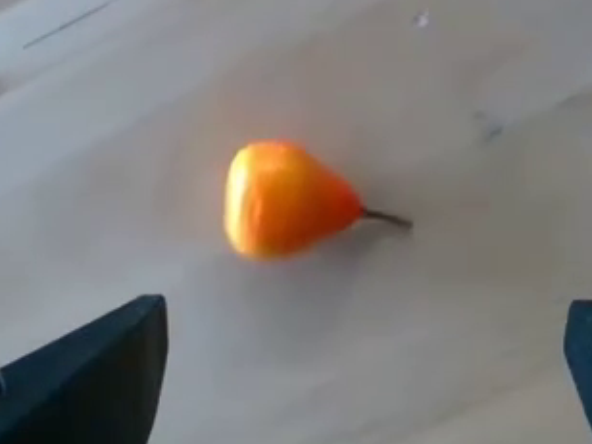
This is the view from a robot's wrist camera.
In terms of distance to the camera, which is greater: the surface at x=283, y=252 or the surface at x=208, y=300?
A. the surface at x=283, y=252 B. the surface at x=208, y=300
B

In terms of distance to the camera, which is greater: the small orange pear-shaped fruit near x=287, y=200 or the surface at x=27, y=175?
A. the surface at x=27, y=175 B. the small orange pear-shaped fruit near x=287, y=200
A

camera to the surface at x=208, y=114 distance pls
A. 51 mm B. 173 mm C. 28 mm D. 94 mm
B

